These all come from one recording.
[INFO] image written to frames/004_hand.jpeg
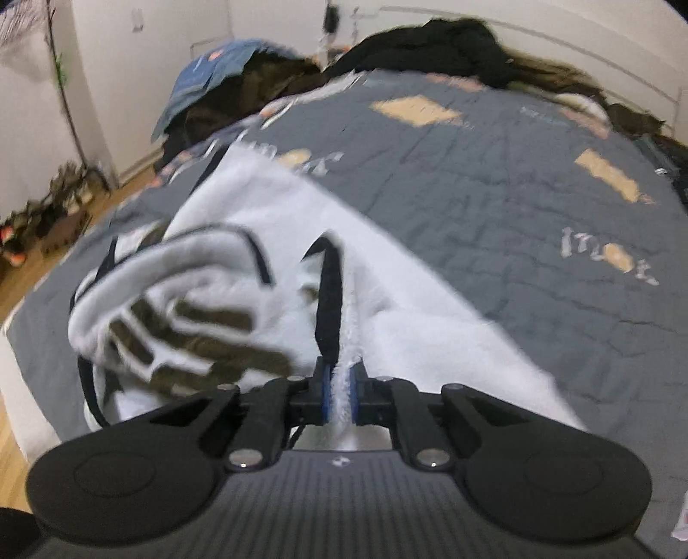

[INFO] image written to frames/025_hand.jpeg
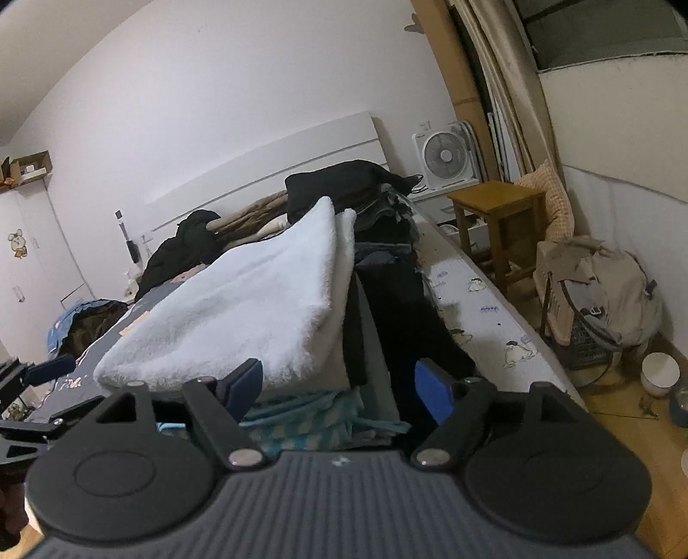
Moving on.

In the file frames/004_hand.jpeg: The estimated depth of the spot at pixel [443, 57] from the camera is 100.5 centimetres.
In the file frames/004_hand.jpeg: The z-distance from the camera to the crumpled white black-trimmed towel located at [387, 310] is 20.4 centimetres.
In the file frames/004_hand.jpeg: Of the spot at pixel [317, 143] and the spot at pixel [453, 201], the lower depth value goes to the spot at pixel [453, 201].
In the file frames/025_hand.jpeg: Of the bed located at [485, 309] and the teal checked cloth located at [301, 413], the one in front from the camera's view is the teal checked cloth.
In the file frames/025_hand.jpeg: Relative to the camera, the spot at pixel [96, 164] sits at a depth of 183.8 centimetres.
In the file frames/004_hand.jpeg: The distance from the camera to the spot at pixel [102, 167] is 139.5 centimetres.
